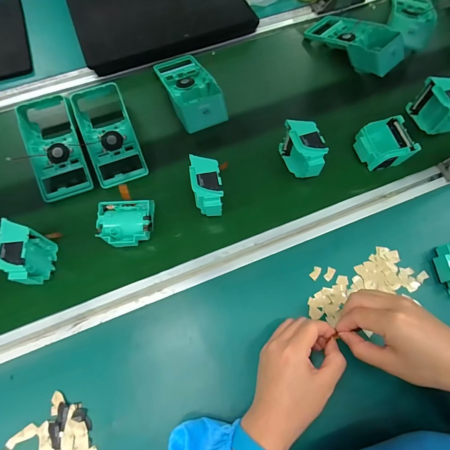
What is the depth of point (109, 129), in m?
0.464
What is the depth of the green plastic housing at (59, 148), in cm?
48.9
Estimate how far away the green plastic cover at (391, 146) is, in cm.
49.0
